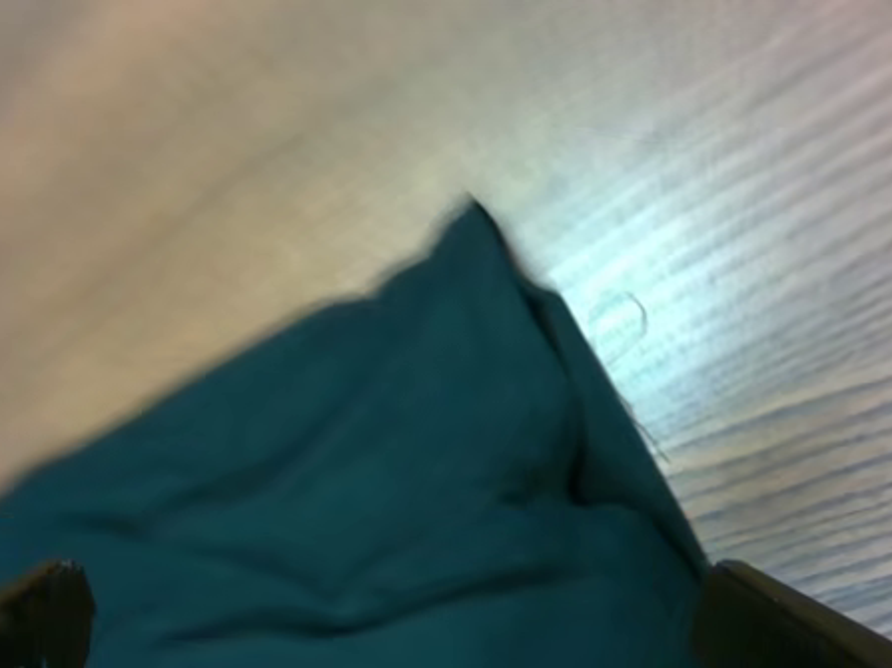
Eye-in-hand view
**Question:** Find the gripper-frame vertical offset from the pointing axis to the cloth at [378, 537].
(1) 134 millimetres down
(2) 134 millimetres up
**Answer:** 1

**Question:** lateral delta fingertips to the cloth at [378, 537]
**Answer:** 7 millimetres left

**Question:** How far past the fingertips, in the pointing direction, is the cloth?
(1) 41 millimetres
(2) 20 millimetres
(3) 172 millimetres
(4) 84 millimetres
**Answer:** 3

